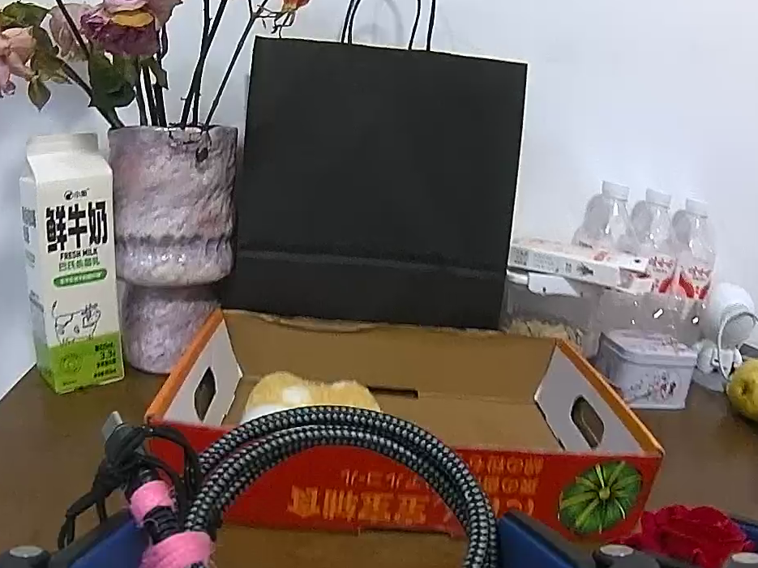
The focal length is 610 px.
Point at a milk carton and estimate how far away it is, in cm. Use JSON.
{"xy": [67, 219], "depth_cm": 47.8}
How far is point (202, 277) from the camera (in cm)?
54.5
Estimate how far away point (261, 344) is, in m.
0.562
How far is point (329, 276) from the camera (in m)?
0.553
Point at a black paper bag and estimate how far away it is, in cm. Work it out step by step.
Pixel: (383, 161)
Endpoints: (243, 169), (513, 201)
Apparent span = √((513 − 243)² + (201 − 169)²) = 272 px
Real span ≈ 24.7 cm
Distance from the camera = focal length × real span ÷ apparent span = 610 × 24.7 ÷ 272 = 55.4 cm
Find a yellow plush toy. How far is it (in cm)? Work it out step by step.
Pixel: (279, 391)
Endpoints: (249, 398), (365, 387)
Apparent span = √((365 − 249)² + (398 − 387)²) = 117 px
Real span ≈ 8.8 cm
Distance from the camera = focal length × real span ÷ apparent span = 610 × 8.8 ÷ 117 = 45.9 cm
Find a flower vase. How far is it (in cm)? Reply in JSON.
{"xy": [175, 176], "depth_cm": 50.2}
